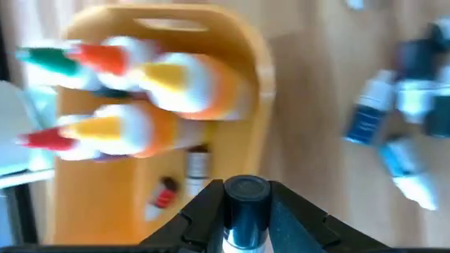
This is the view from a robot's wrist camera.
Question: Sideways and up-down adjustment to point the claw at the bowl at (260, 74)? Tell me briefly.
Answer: 0.3 inches right and 1.8 inches up in the tool frame.

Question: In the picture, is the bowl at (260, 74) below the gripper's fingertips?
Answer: No.

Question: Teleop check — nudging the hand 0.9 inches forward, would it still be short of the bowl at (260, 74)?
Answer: yes

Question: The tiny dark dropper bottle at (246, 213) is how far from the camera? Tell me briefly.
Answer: Close to 3.6 inches.

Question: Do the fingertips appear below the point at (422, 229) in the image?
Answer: No.

